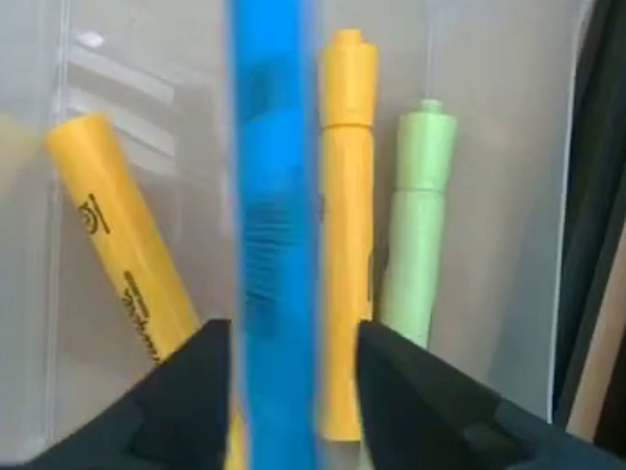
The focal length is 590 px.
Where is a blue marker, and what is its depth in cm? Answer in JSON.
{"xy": [291, 198], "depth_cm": 11.3}
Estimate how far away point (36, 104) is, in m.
0.167
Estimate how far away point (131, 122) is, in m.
0.174
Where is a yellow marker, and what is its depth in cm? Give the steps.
Location: (350, 54)
Endpoints: (338, 440), (350, 29)
Size in the image = √((350 − 338)² + (440 − 29)²) = 411 px
Actual size ≈ 12.1 cm
Depth = focal length × actual size / size in the image = 590 × 12.1 / 411 = 17.4 cm
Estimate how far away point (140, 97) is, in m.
0.174
